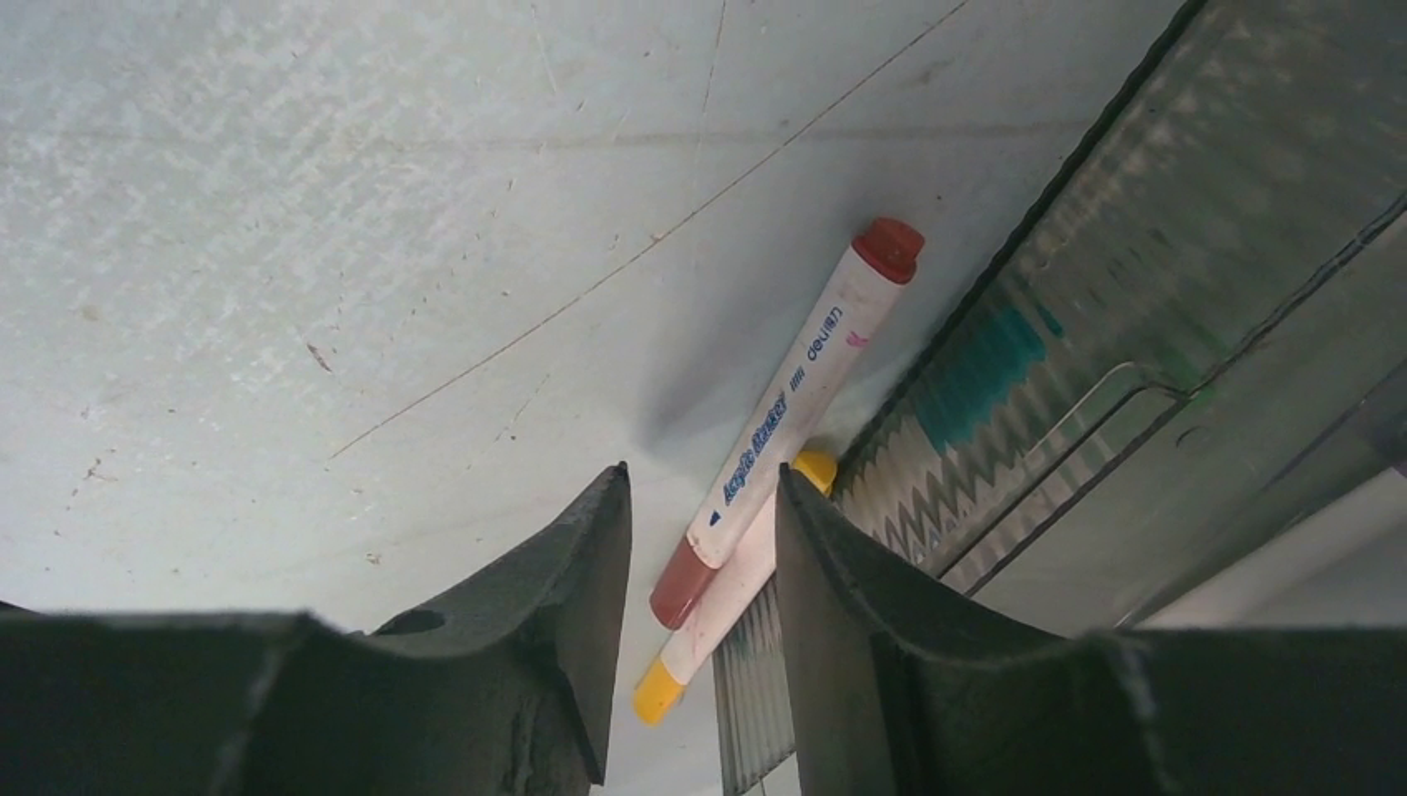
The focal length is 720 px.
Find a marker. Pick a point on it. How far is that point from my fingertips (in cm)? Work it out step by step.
Where the fingertips would meet: at (701, 479), depth: about 14.9 cm
Marker: at (876, 266), depth: about 12.5 cm
Ahead = object depth - fingertip depth = 12.5 - 14.9 = -2.4 cm
Right of the fingertips: about 3.1 cm
Down from the fingertips: about -4.0 cm
Straight-line distance = sqrt(ahead^2 + right^2 + down^2) = sqrt((-2.4)^2 + 3.1^2 + (-4.0)^2) = 5.6 cm
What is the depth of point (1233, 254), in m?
0.09
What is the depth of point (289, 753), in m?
0.03
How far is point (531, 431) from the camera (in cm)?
15.3
